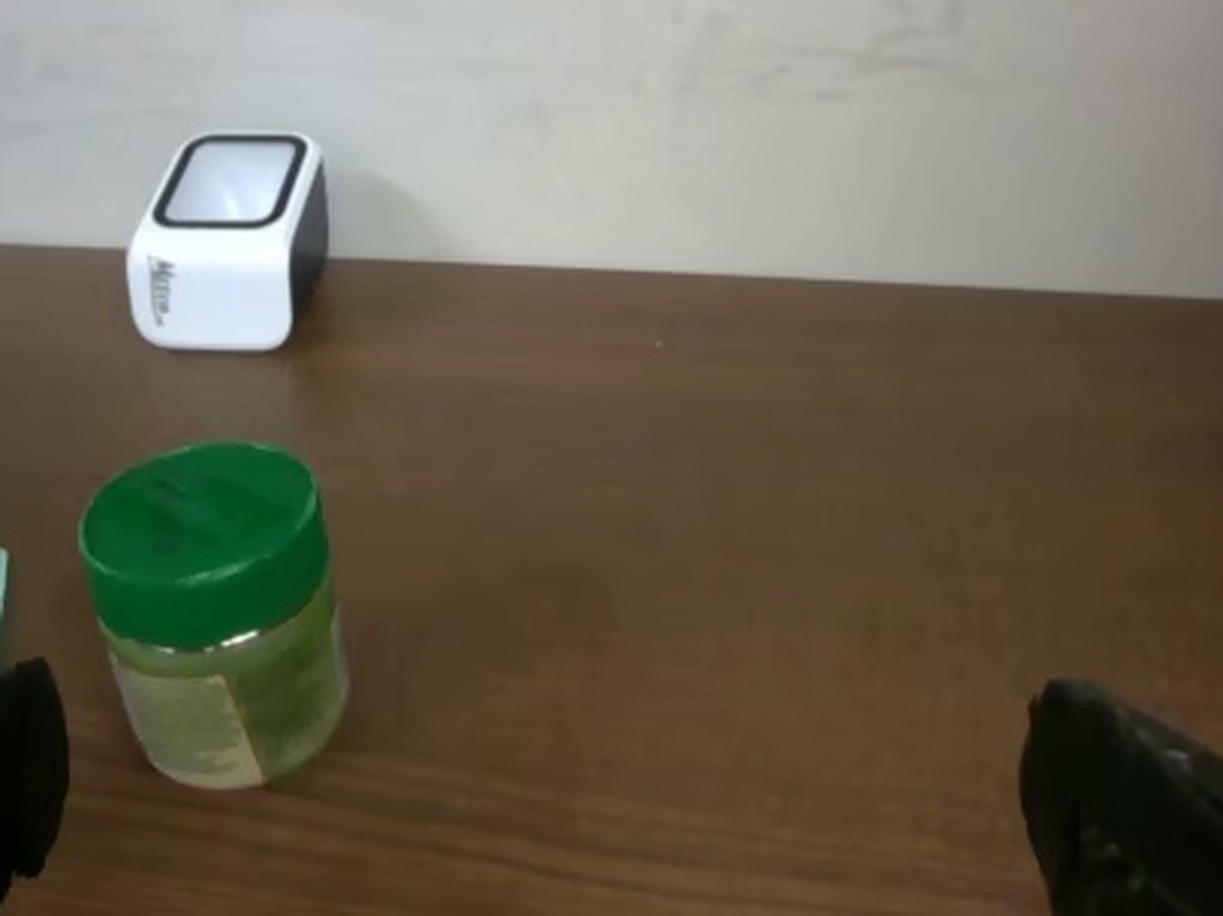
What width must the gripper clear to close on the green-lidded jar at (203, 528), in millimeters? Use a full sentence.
The width across the green-lidded jar at (203, 528) works out to 61 mm.
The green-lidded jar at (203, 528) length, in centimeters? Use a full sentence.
The real-world length of the green-lidded jar at (203, 528) comes to approximately 10.0 cm.
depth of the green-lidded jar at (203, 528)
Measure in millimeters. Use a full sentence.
The camera is separated from the green-lidded jar at (203, 528) by 264 mm.
